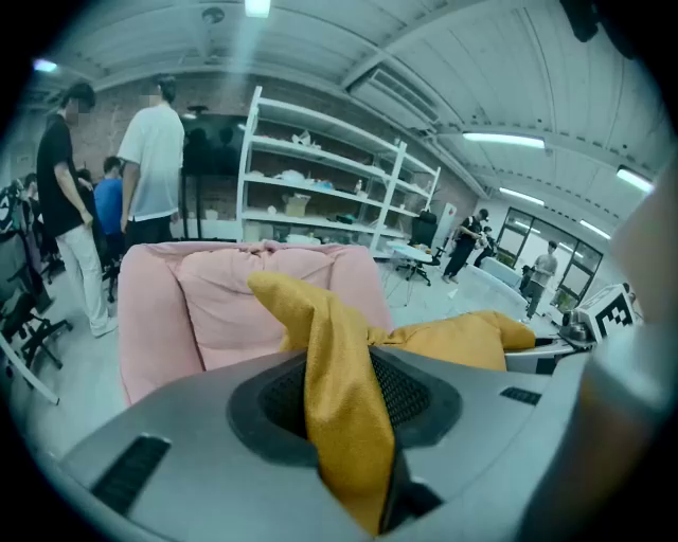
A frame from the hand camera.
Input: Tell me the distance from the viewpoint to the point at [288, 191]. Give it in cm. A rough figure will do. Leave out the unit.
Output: 214
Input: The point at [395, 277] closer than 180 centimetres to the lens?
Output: No.
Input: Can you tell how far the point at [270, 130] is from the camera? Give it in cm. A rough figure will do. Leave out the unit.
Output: 162
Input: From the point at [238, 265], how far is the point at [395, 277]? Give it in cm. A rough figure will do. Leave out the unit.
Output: 241
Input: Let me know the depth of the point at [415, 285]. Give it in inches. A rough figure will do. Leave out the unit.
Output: 95
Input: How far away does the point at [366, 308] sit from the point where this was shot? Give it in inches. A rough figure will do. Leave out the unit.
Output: 16
